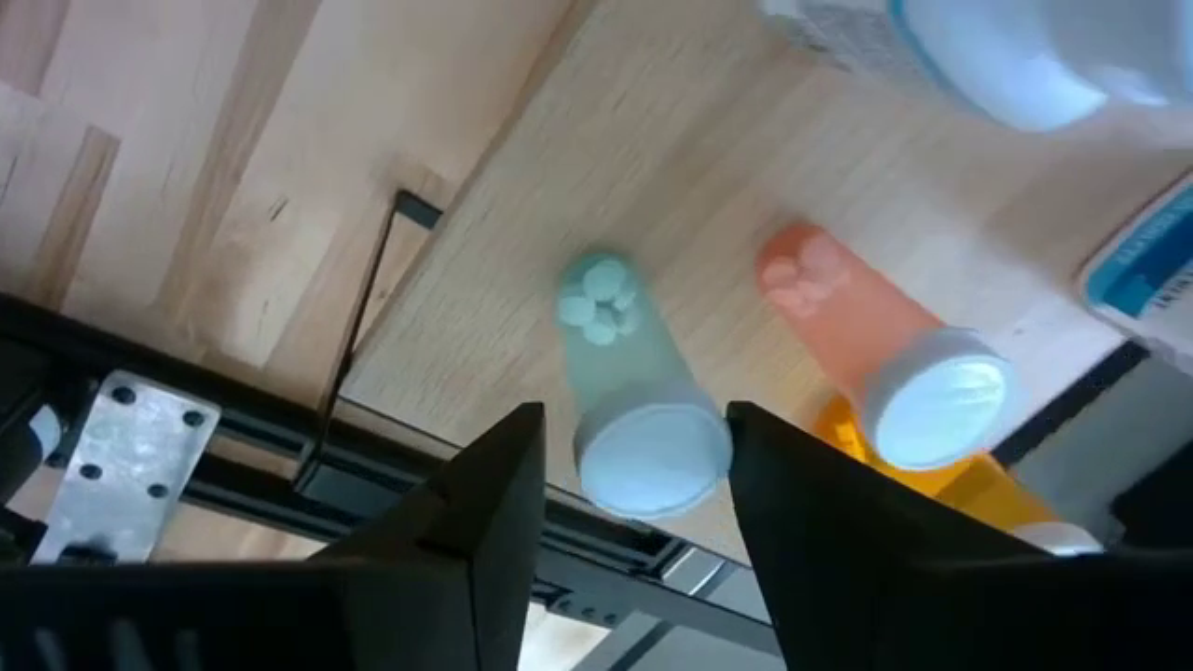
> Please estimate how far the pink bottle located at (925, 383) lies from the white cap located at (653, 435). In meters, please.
Somewhere around 0.05 meters.
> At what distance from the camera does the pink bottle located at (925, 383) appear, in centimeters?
The depth is 11 centimeters.
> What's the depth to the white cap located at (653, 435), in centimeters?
The depth is 10 centimeters.
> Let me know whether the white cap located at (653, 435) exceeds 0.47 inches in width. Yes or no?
yes
